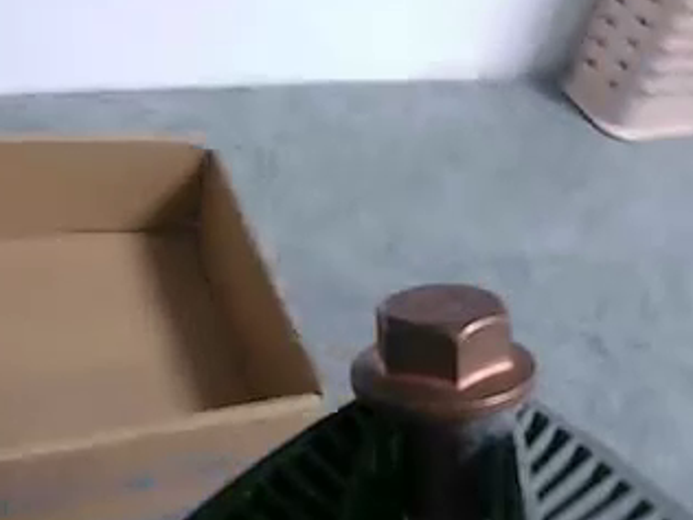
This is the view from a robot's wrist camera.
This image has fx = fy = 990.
[INFO] measured distance the copper bolt seen at (448, 356) to the spot at pixel (145, 55): 45.9 cm
[INFO] viewer distance to the copper bolt seen at (448, 356): 11.6 cm
[INFO] viewer distance to the spot at pixel (319, 209): 53.0 cm
